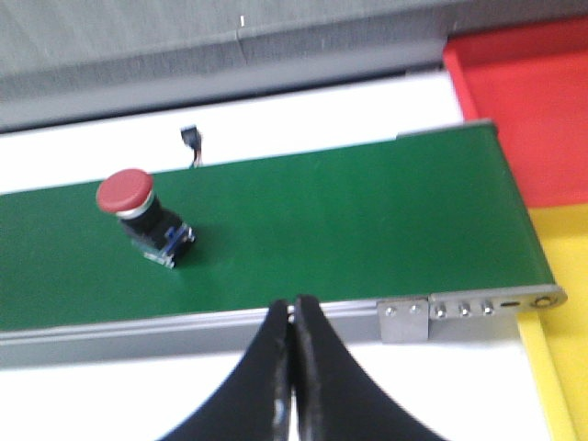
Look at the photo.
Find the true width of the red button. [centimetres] ~3.6 centimeters
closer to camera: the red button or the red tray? the red button
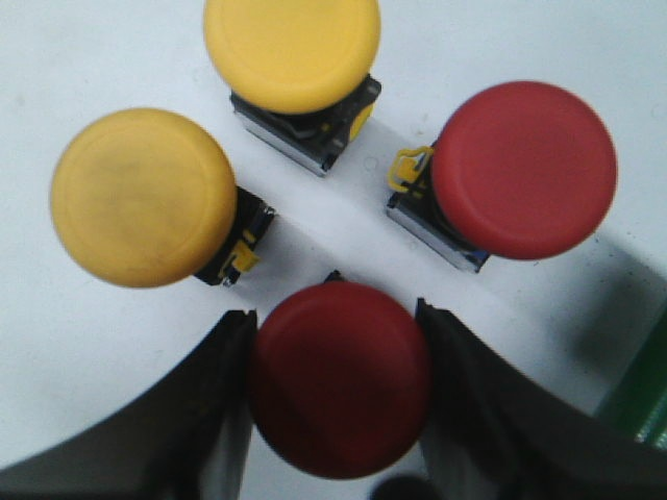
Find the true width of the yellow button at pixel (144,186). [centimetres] ~3.8 centimeters
